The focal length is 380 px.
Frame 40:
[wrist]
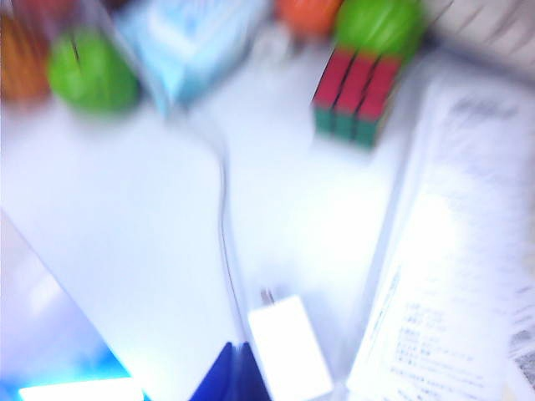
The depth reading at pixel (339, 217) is 333 mm.
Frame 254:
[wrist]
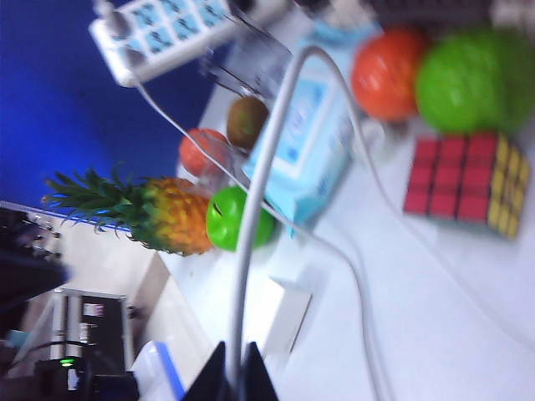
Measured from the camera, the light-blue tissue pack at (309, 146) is 390 mm away.
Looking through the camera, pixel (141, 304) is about 2298 mm away.
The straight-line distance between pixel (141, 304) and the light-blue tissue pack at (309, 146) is 2189 mm.
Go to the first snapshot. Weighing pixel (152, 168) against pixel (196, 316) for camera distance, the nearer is pixel (196, 316).
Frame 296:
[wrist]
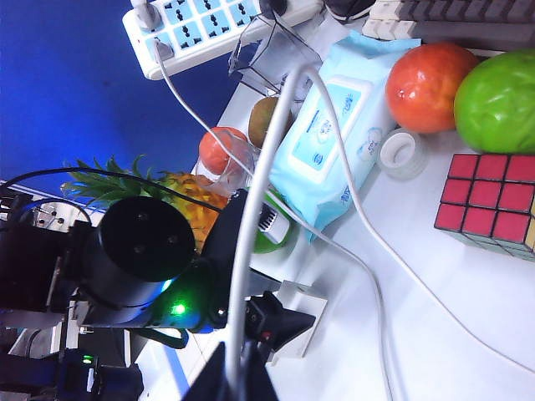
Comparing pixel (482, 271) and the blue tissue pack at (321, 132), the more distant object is the blue tissue pack at (321, 132).
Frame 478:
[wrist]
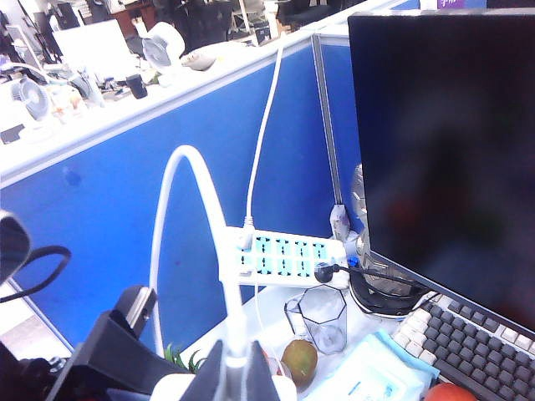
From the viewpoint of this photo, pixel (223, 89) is 594 mm away.
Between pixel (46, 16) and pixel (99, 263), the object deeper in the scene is pixel (46, 16).
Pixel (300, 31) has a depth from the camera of 673 mm.
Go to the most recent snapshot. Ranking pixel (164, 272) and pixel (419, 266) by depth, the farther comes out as pixel (164, 272).
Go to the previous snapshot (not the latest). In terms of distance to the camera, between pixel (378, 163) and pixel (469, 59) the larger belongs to pixel (378, 163).
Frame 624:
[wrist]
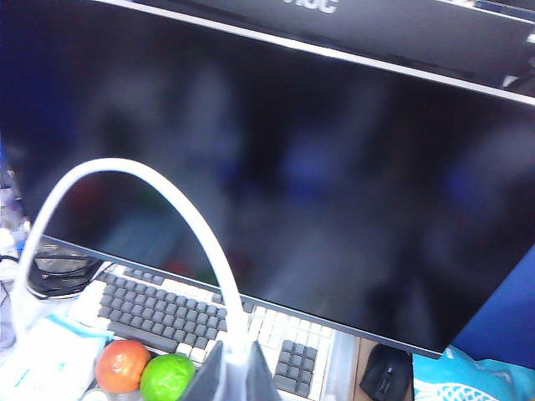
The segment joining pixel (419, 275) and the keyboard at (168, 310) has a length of 418 mm.
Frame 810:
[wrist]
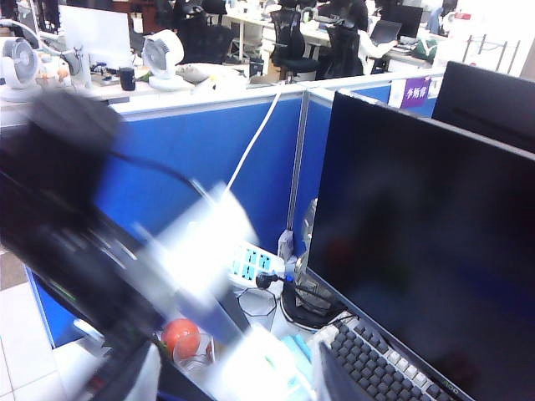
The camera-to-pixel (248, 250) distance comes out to 866 mm.
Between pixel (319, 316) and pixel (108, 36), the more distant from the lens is pixel (108, 36).
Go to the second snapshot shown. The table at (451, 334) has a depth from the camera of 283 mm.
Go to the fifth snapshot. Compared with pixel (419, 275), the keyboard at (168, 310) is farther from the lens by 207 mm.
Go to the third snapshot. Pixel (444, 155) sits 347 mm from the camera.
